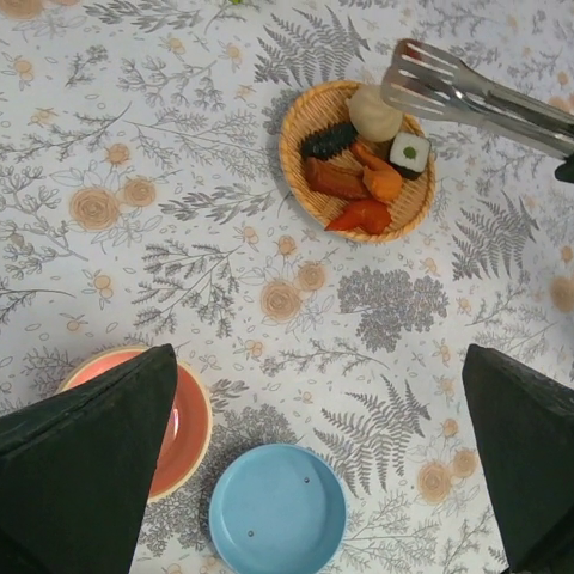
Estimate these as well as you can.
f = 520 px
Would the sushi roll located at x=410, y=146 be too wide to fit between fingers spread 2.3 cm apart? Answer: Yes
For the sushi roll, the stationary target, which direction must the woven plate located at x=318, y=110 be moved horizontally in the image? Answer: Right
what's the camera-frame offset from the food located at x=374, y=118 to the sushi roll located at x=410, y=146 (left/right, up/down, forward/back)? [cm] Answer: Right: 4.0 cm, down: 2.1 cm and forward: 2.5 cm
